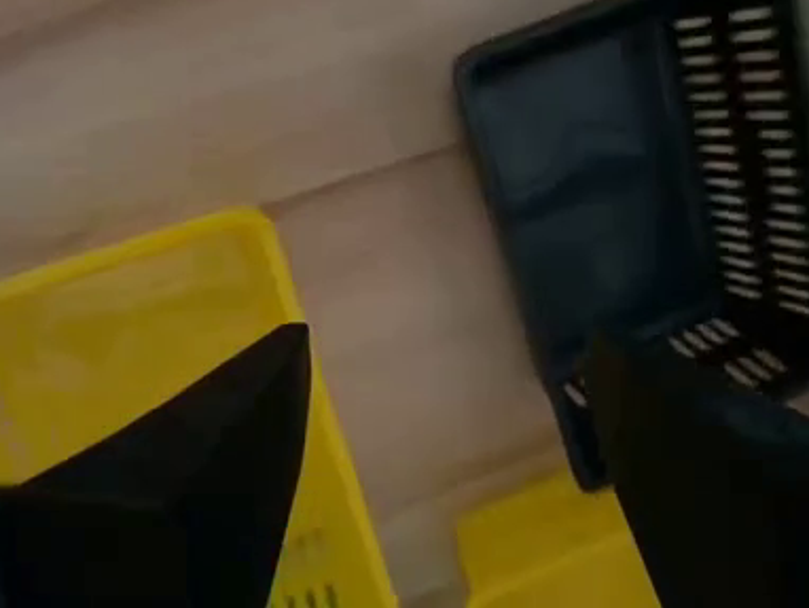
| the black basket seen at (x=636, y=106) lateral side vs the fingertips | right |
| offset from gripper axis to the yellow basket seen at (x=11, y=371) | left by 14.1 centimetres and down by 6.7 centimetres |
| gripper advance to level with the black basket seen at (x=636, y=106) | 16.2 centimetres |
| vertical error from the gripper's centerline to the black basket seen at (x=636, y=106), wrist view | up by 1.4 centimetres |
